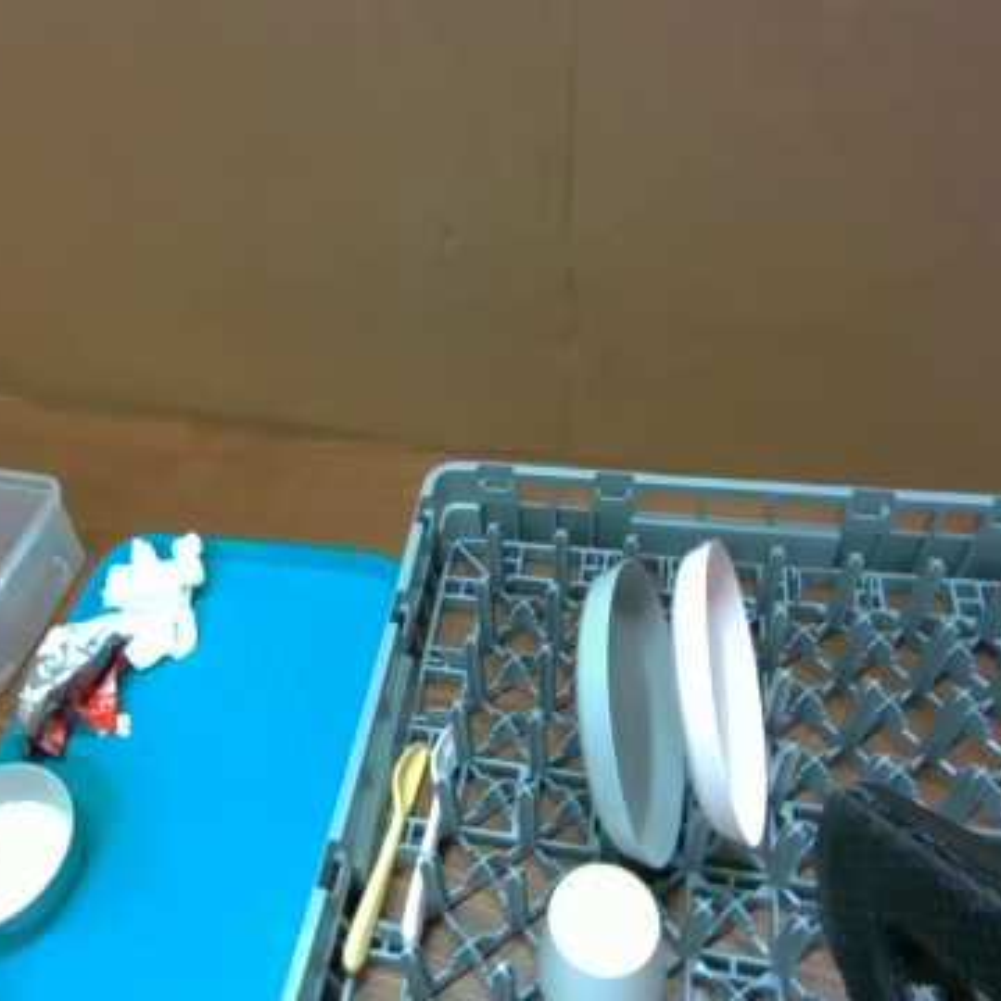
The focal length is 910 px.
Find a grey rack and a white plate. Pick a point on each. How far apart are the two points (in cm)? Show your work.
Grey rack: pixel (960, 649), depth ≈ 64.9 cm
White plate: pixel (713, 724), depth ≈ 47.8 cm
Offset across the image ≈ 24.2 cm
Depth offset = 64.9 − 47.8 = 17.1 cm
Straight-line distance = √(offset across the image² + depth offset²) = √(24.2² + 17.1²) = 29.6 cm
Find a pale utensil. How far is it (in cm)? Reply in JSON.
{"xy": [410, 766], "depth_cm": 63.6}
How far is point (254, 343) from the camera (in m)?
0.890
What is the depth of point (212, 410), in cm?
98.6
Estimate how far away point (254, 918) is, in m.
0.614
